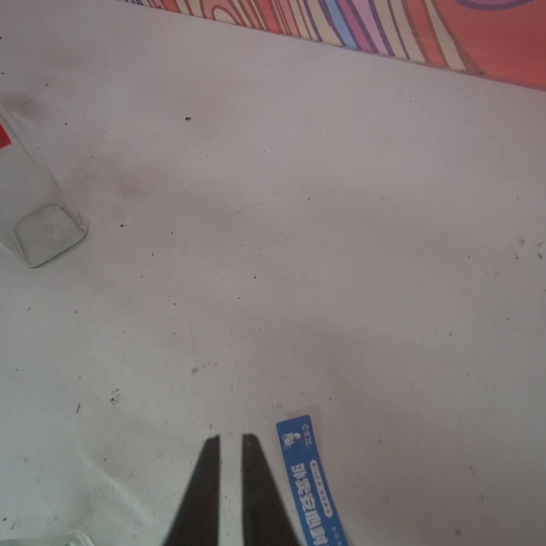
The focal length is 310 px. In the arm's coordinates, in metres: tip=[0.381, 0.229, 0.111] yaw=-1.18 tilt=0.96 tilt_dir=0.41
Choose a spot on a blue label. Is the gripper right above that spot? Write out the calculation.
Blue label: pixel (309, 480)
Going straight down, the gripper lands at: (236, 454)
Error right in the image ≈ 0.042 m
Error up in the image ≈ -0.012 m
Image right, in the arm's axes = (cos(yaw), sin(yaw)) = (cos(-1.18), sin(-1.18)) = (0.381, -0.925)
Image up, in the arm's axes = (-sin(yaw), cos(yaw)) = (0.925, 0.381)
Move = error right · image right + error up · image up = 0.042 · (0.381, -0.925) + (-0.012) · (0.925, 0.381) = (0.005, -0.043) m
New position = tip + move = (0.381, 0.229) + (0.005, -0.043) = (0.386, 0.186) m
Length of the move = √(0.005² + (-0.043)²) = 0.043 m
Lined up (within 0.02 m)? 0.043 ≥ 0.02, so no
